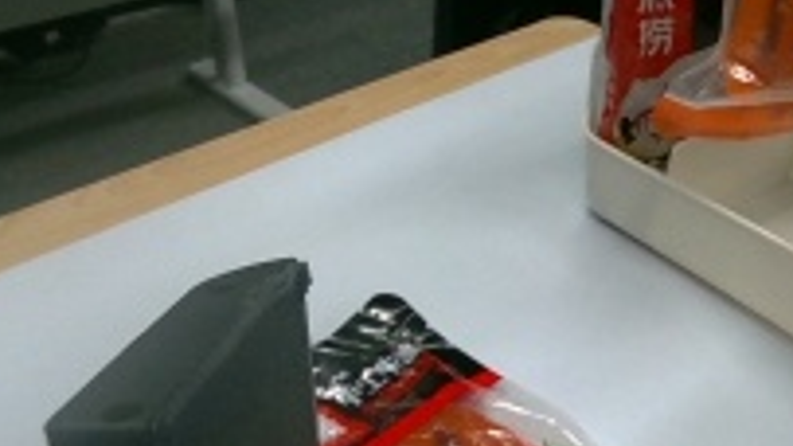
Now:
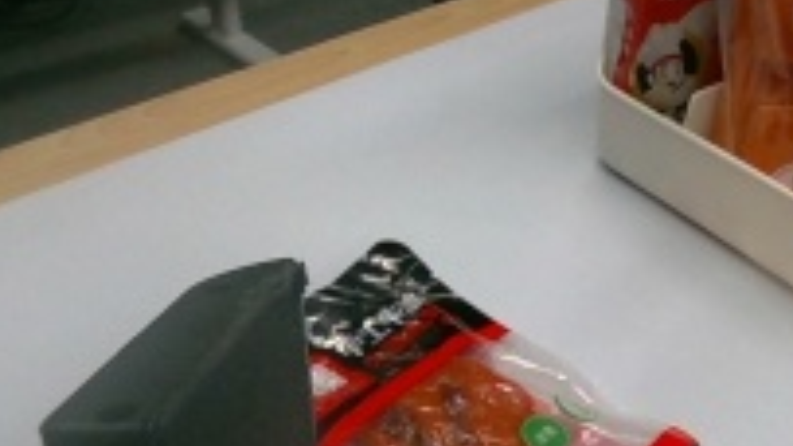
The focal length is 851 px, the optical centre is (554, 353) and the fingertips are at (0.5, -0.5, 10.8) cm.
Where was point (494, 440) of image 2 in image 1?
out of view
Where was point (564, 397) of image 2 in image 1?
[553, 441]
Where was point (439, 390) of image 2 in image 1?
[434, 437]
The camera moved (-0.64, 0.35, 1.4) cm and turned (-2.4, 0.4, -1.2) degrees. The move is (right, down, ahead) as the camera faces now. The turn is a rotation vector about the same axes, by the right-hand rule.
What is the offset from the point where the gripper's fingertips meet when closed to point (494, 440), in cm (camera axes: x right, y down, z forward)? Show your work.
In image 1: out of view, so can't triangulate
Estimated depth ≈ 28.6 cm
Right of the camera = (x - centre x) · depth / focal length = (494 - 554) · 28.6 / 851 = -2.0 cm
Down from the camera = (y - centre y) · depth / focal length = (440 - 353) · 28.6 / 851 = 2.9 cm
From the fingertips = (right, down, depth) - fingertips = (-2.0, 2.9, 28.6) - (0.5, -0.5, 10.8) = (-2.5, 3.4, 17.8) cm
Between the fingers? no
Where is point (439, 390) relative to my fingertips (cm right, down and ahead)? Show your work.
In image 1: (434, 437)
Lens distortion: small
Corrected for the turn = (434, 437) rotated by (2.4, -0.4, 1.2) degrees = (427, 399)
Shift in x = 427 - 439 = -12 px
Pixels from centre = 427 - 554 = -127 px
Depth = (focal length · move right - pixels from centre · move ahead) / shift = (851 · (-0.64) - (-127) · 1.4) / (-12) = (-544.64 - (-177.8)) / (-12) = -366.84 / (-12) = 30.6 cm
Right of the camera = (x - centre x) · depth / focal length = (439 - 554) · 30.6 / 851 = -4.1 cm
Down from the camera = (y - centre y) · depth / focal length = (390 - 353) · 30.6 / 851 = 1.3 cm
From the fingertips = (right, down, depth) - fingertips = (-4.1, 1.3, 30.6) - (0.5, -0.5, 10.8) = (-4.6, 1.8, 19.8) cm
Between the fingers? no
